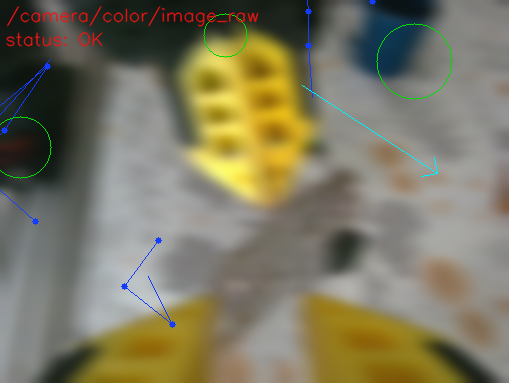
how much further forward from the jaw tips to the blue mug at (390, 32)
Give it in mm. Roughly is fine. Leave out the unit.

352

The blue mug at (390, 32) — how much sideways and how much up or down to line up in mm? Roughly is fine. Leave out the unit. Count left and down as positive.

[-165, -88]

